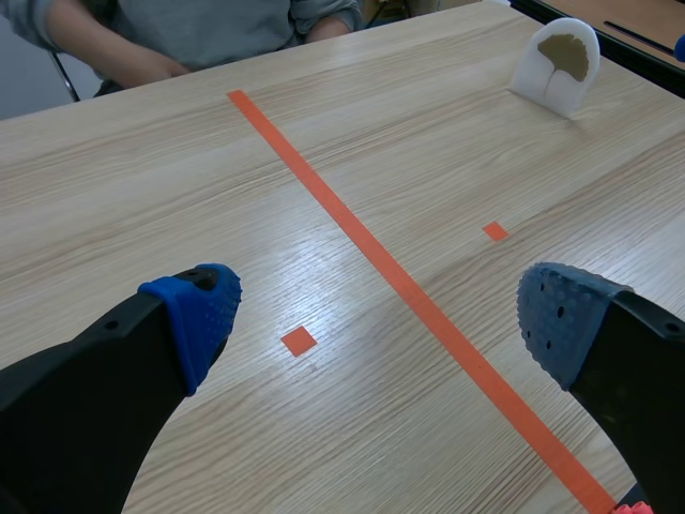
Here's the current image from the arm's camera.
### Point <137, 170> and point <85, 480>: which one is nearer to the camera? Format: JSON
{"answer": "point <85, 480>"}

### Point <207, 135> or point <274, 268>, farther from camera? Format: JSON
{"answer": "point <207, 135>"}

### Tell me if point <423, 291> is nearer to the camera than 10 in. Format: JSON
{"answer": false}

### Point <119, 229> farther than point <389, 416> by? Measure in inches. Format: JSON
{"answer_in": 3.2}

